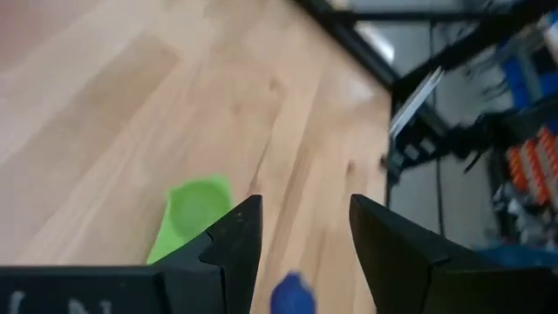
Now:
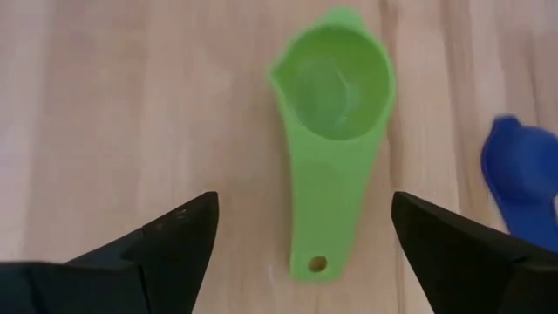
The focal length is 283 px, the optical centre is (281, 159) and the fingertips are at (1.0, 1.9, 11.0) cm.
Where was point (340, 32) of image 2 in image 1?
[215, 188]
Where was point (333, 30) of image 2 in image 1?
[212, 186]
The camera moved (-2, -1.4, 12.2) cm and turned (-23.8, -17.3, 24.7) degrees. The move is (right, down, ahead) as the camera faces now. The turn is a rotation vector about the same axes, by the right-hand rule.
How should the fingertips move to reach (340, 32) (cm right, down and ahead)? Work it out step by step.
Match in image 1: (215, 188)
Lens distortion: small
Without the rotation = (215, 188) rotated by (23.8, 17.3, -24.7) degrees = (292, 78)
Parallax in x = 292 - 340 = -48 px
Pixels from centre = 292 - 281 = 11 px
Depth = (focal length * move right - pixels from centre * move ahead) / parallax = (283 * (-2) - 11 * 12.2) / (-48) = (-566 - 134.2) / (-48) = -700.2 / (-48) = 14.6 cm
Right of the camera = (x - centre x) * depth / focal length = (340 - 281) * 14.6 / 283 = 3.0 cm
Down from the camera = (y - centre y) * depth / focal length = (32 - 159) * 14.6 / 283 = -6.6 cm
From the fingertips = (right, down, depth) - fingertips = (3.0, -6.6, 14.6) - (1.0, 1.9, 11.0) = (2.0, -8.5, 3.6) cm
Would the fingertips close on that exact spot? no
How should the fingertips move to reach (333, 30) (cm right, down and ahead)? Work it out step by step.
Match in image 1: (212, 186)
Lens distortion: small
Without the rotation = (212, 186) rotated by (23.8, 17.3, -24.7) degrees = (288, 77)
Parallax in y = 77 - 30 = 47 px
Pixels from centre = 77 - 159 = -82 px
Depth = (focal length * move down - pixels from centre * move ahead) / parallax = (283 * (-1.4) - (-82) * 12.2) / 47 = (-396.2 - (-1000.4)) / 47 = 604.2 / 47 = 12.9 cm
Right of the camera = (x - centre x) * depth / focal length = (333 - 281) * 12.9 / 283 = 2.4 cm
Down from the camera = (y - centre y) * depth / focal length = (30 - 159) * 12.9 / 283 = -5.9 cm
From the fingertips = (right, down, depth) - fingertips = (2.4, -5.9, 12.9) - (1.0, 1.9, 11.0) = (1.4, -7.8, 1.9) cm
Would the fingertips close on that exact spot? no
